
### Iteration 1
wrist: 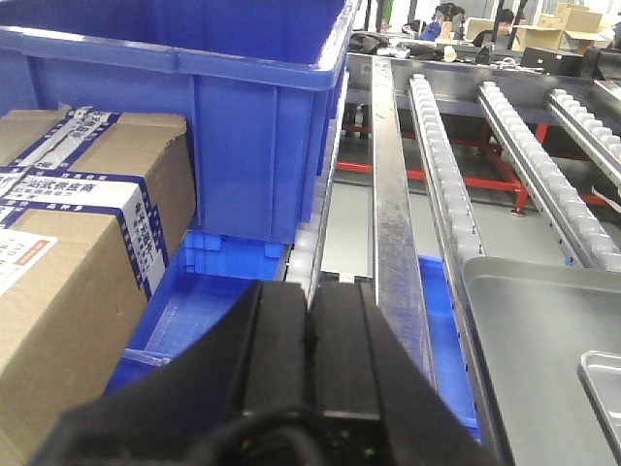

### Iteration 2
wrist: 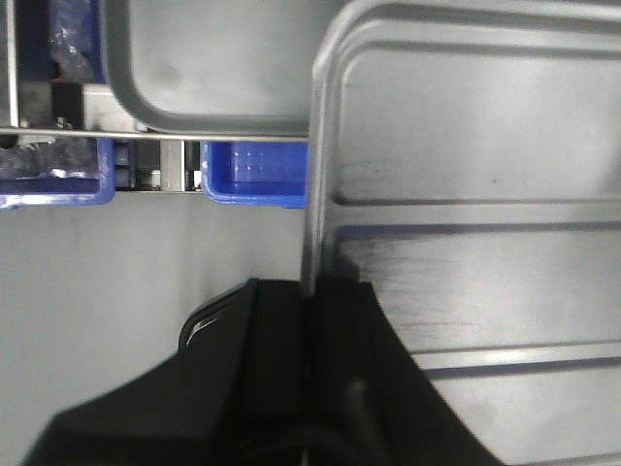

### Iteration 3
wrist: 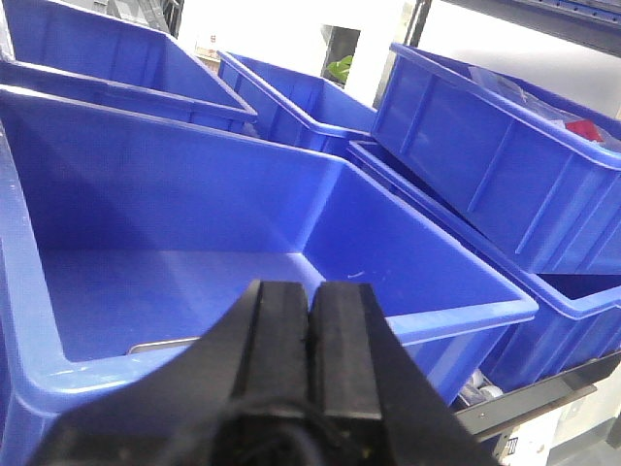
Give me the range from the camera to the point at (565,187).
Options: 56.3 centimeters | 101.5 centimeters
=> 56.3 centimeters
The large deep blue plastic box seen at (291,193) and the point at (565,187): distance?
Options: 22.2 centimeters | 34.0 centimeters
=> 34.0 centimeters
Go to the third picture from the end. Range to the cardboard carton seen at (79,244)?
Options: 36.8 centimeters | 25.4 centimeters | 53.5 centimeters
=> 25.4 centimeters
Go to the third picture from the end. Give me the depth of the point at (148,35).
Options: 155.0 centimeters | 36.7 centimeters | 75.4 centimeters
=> 75.4 centimeters
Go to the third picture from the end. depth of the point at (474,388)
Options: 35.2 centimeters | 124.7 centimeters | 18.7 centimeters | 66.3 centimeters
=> 35.2 centimeters
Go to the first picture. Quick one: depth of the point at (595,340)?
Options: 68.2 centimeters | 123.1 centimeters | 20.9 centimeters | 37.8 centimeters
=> 37.8 centimeters
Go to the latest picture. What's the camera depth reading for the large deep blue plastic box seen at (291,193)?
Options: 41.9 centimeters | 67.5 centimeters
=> 67.5 centimeters
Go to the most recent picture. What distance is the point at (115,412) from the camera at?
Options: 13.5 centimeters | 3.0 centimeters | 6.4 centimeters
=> 6.4 centimeters
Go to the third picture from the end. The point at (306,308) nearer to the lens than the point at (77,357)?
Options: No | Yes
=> Yes
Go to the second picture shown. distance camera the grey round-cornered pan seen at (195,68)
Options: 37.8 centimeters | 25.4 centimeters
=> 25.4 centimeters
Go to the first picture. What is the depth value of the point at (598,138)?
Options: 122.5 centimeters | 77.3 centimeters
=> 77.3 centimeters
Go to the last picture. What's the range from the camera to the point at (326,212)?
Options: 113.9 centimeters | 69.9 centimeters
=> 69.9 centimeters
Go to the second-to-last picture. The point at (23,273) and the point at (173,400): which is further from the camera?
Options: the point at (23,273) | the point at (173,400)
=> the point at (23,273)
